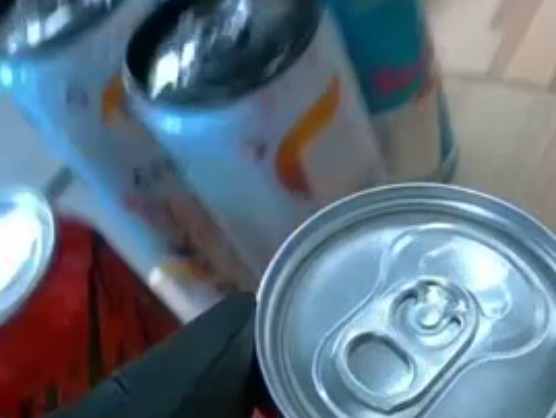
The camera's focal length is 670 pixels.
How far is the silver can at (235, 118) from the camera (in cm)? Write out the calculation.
True span ≈ 5.2 cm
Edges: (178, 161), (338, 43)
Span in pixels = √((338 - 178)² + (161 - 43)²) = 199 px
Depth = focal length · true span / span in pixels = 670 · 5.2 / 199 = 17.5 cm
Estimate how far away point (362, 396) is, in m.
0.097
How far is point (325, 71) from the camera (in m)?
0.170
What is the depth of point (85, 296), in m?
0.192
